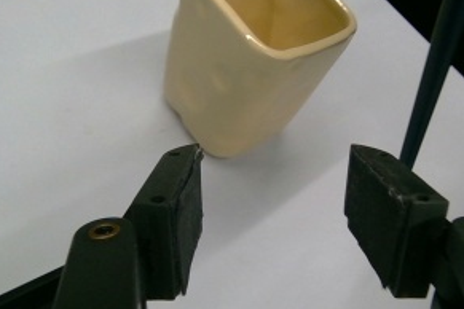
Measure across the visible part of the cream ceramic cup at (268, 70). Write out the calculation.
Physical size ≈ 10.7 cm
Edges: (166, 70), (329, 70)
Apparent size = 329 - 166 = 163 px
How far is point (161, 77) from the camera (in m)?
0.28
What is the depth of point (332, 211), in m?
0.28
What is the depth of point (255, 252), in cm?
23.8
